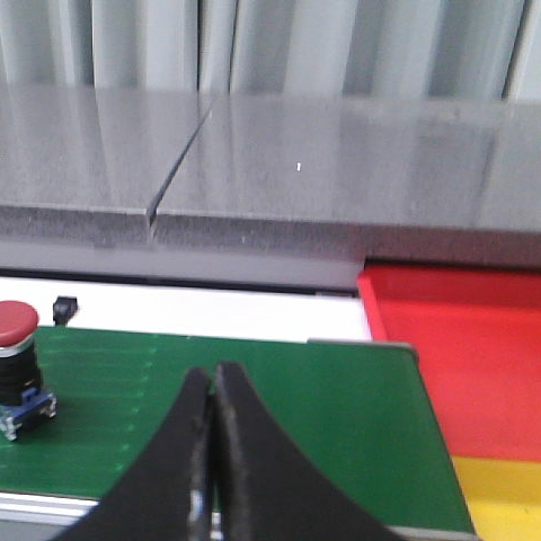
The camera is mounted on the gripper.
Query: Where is the yellow tray located at <521, 496> relative to my fingertips, in my own frame? A rough figure will do. Say it as you would aloud.
Result: eight inches to the right / eight inches down / seven inches forward
Query: How far left or right of the fingertips is the red button located at <7, 365>? A rough figure will do. Say it as you would aloud.
Result: four inches to the left
Query: Depth reading at the red button located at <7, 365>? A rough figure will do. Say it as you would aloud.
Result: twelve inches
